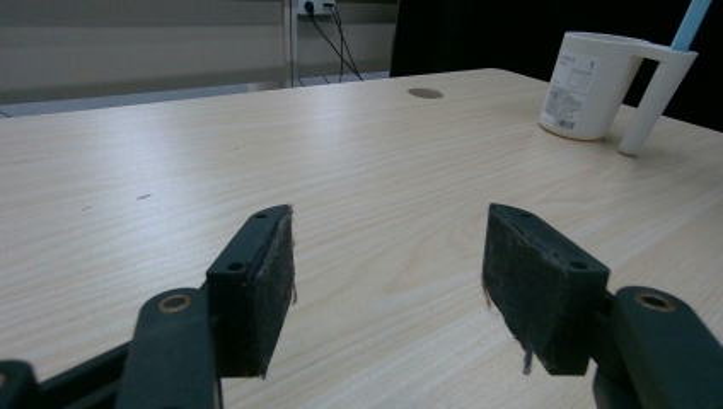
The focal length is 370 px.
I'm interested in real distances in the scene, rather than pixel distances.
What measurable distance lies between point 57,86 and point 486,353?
1.563 metres

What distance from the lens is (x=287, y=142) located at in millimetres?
335

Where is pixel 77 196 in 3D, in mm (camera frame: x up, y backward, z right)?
(5, -238, -184)

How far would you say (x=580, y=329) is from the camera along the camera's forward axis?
0.070 m

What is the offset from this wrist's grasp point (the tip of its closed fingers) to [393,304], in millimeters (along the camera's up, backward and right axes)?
(-42, -72, 6)

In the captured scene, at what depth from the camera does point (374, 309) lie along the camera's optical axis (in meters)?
0.181

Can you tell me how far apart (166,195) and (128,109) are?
0.580 feet

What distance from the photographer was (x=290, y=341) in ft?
0.531

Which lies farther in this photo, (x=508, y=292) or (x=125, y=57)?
(x=125, y=57)

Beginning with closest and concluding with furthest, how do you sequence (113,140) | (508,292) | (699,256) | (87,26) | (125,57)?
1. (508,292)
2. (699,256)
3. (113,140)
4. (87,26)
5. (125,57)

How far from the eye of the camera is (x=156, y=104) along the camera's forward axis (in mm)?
382

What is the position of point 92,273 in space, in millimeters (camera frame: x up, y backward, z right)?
(-35, -184, -135)

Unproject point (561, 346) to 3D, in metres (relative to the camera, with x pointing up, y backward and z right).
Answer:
(-0.028, -0.072, 0.039)

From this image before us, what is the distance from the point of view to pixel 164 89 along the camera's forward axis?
1394mm

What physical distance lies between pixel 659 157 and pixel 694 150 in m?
0.068

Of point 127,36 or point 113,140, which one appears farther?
point 127,36

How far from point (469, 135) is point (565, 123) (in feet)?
0.341

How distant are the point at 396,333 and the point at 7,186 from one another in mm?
267

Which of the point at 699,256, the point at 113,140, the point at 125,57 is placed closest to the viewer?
the point at 699,256

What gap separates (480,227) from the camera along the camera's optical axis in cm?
24.8

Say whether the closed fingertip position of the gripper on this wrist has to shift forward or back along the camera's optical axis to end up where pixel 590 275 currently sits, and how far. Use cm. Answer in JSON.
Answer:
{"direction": "back", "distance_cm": 4.6}

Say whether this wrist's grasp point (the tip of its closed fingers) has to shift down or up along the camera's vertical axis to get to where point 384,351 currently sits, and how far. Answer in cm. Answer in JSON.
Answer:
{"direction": "down", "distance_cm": 5.7}

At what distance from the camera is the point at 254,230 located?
0.084 metres

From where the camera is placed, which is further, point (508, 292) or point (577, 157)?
point (577, 157)

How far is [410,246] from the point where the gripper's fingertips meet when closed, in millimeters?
115

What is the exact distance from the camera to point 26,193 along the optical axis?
0.235 m

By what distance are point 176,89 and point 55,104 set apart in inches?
15.05
